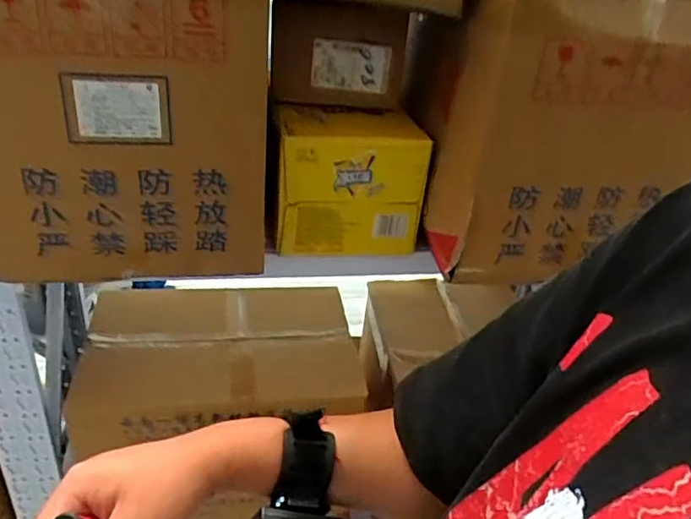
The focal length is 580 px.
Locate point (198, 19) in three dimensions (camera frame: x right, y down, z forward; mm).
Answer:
(-180, -294, 712)

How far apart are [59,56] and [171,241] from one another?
11.12 inches

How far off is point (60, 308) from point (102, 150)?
76.6cm

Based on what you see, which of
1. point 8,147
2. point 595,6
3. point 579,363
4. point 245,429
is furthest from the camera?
point 595,6

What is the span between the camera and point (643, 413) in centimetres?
22.4

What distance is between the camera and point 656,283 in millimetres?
248

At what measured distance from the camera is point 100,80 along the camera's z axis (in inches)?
28.02

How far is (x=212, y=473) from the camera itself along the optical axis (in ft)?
1.233

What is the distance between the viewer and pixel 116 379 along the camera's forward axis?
109.1cm

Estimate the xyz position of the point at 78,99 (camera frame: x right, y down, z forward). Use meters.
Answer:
(-0.330, -0.197, 0.716)

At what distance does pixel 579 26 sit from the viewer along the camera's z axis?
2.698ft

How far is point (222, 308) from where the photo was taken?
1534mm

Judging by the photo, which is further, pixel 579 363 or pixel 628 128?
pixel 628 128

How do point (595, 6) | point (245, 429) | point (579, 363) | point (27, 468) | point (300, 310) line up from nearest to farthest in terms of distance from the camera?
point (579, 363) < point (245, 429) < point (595, 6) < point (27, 468) < point (300, 310)

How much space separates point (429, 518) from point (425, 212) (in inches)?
23.74

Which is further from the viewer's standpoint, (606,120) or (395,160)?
(395,160)

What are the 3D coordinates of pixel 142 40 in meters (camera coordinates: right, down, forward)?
(-0.245, -0.263, 0.699)

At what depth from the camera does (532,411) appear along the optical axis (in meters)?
0.276

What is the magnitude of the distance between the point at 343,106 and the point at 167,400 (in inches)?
24.86

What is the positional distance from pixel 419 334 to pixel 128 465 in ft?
3.945

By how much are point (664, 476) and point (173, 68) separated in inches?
28.38

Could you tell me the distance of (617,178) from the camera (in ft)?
2.982

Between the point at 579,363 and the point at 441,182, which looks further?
the point at 441,182
